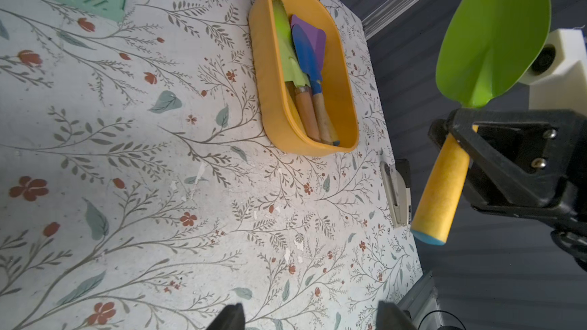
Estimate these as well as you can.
to reach the light-green shovel at (287,50) do the jaws go right?
A. Yes
B. No

B. No

left/right distance from the fingertips to the storage box at (273,103)
A. right by 41 millimeters
B. left by 41 millimeters

B. left by 41 millimeters

What is the depth gap between the gripper fingertips and the storage box at (273,103), along the approach direction only?
A. 230 millimeters
B. 163 millimeters

A. 230 millimeters

Robot: what's my move to the blue shovel at (307,54) in my own frame, on all axes?
A. right by 2 millimeters / down by 101 millimeters / forward by 354 millimeters
B. right by 2 millimeters / up by 101 millimeters / forward by 354 millimeters

B. right by 2 millimeters / up by 101 millimeters / forward by 354 millimeters

How much distance separates the camera from the light-green shovel at (287,50)?
A. 731 millimeters
B. 335 millimeters
C. 3479 millimeters
D. 1595 millimeters

B. 335 millimeters

